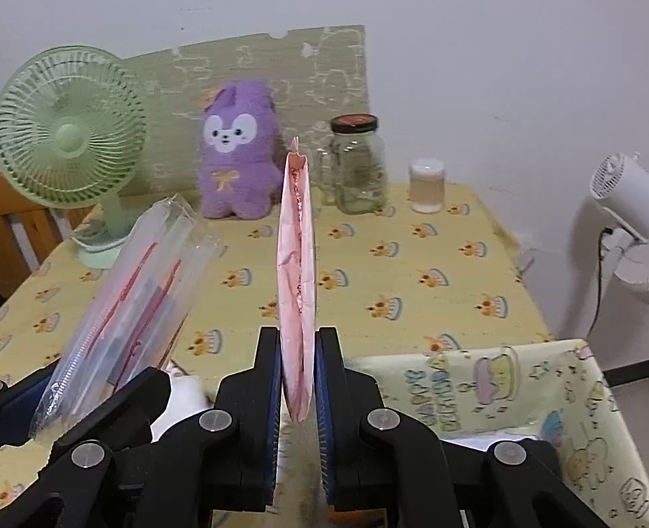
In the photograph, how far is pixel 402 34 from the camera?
57.6cm

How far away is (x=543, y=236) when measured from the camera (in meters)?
0.76

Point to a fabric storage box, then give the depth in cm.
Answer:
(531,398), 24.6 cm

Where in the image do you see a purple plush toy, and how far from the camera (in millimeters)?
(238, 150), 592 millimeters

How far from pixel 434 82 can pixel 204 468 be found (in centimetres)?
67.8

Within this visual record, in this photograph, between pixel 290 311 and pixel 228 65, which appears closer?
pixel 290 311

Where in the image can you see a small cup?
[426,186]

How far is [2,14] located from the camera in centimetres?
51.9

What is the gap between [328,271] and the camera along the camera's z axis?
1.631ft

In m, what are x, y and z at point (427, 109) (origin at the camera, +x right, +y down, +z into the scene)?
(0.178, -0.258, 0.643)

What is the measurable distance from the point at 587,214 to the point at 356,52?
0.57 m

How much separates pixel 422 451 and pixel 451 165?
691 mm

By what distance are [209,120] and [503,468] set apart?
63.9 cm

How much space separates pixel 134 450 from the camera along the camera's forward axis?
2.84 inches

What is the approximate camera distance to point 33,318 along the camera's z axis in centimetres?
44.3

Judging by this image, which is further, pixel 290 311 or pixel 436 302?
pixel 436 302

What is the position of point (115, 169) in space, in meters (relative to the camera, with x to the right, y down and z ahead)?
(-0.270, -0.120, 0.471)

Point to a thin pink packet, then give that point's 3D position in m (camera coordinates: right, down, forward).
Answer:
(297, 285), at (-0.007, 0.006, 0.113)

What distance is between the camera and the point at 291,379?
0.10 metres

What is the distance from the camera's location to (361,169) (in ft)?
1.92

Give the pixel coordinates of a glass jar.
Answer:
[357, 164]

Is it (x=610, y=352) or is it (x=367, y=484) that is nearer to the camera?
(x=367, y=484)
